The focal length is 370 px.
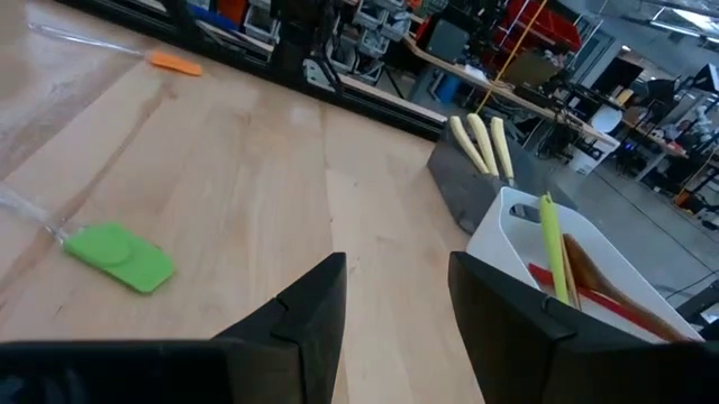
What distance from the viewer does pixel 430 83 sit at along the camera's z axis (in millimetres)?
2603

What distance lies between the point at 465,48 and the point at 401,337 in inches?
85.67

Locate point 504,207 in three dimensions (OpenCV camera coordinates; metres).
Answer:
(0.157, 0.002, 0.399)

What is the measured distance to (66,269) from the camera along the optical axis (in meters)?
0.210

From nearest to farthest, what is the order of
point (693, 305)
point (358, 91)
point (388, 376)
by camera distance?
point (388, 376) → point (358, 91) → point (693, 305)

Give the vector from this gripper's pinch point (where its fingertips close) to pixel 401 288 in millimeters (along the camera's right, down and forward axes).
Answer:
(24, 55, 213)

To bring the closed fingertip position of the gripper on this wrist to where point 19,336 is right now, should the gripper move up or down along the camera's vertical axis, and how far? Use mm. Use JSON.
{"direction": "down", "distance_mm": 45}

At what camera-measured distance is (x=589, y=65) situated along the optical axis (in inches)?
184.76

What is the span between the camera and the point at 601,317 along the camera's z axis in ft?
1.165

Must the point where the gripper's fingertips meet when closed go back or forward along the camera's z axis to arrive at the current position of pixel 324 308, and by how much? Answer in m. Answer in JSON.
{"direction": "back", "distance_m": 0.036}

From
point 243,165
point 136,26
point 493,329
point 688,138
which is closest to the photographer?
point 493,329

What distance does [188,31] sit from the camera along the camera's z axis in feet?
1.674

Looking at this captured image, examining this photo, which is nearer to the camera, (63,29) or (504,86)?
(63,29)

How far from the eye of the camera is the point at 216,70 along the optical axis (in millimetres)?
514

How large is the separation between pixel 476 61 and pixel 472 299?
8.250 ft

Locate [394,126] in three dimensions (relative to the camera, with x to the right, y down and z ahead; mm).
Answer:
(57, -139, 638)

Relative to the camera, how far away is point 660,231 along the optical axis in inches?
151.50

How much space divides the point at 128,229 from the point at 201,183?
3.13 inches

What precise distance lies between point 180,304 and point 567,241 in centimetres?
36.8

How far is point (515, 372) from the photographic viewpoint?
0.070 meters

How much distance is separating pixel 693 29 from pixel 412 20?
4378 mm

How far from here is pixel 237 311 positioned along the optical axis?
238mm

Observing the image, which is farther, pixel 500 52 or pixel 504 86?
pixel 500 52

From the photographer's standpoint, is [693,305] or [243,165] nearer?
[243,165]

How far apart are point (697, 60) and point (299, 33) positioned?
5883 millimetres

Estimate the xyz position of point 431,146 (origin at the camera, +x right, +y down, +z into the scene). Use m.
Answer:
(0.124, -0.104, 0.645)

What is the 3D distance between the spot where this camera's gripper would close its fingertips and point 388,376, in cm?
17.0
